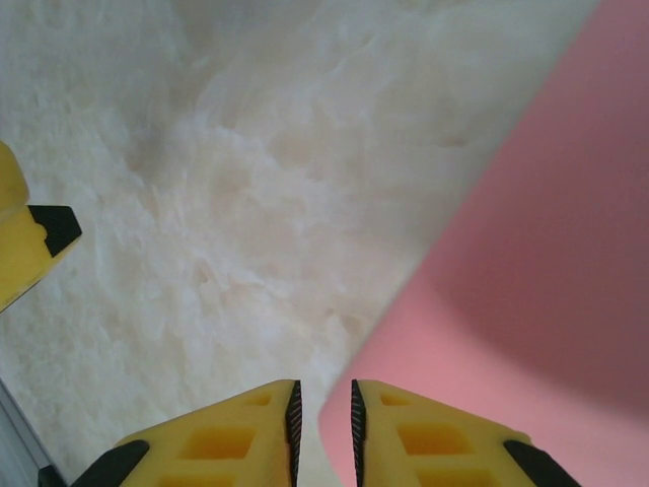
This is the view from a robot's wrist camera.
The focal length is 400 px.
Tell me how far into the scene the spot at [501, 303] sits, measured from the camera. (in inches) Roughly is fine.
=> Approximately 5 in
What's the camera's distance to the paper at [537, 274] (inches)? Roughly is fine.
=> Approximately 4 in
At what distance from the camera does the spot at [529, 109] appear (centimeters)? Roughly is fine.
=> Approximately 11 cm
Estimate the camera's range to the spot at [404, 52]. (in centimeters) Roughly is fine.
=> Approximately 13 cm
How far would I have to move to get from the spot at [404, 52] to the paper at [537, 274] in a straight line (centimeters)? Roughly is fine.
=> Approximately 8 cm
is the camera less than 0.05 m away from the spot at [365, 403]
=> No
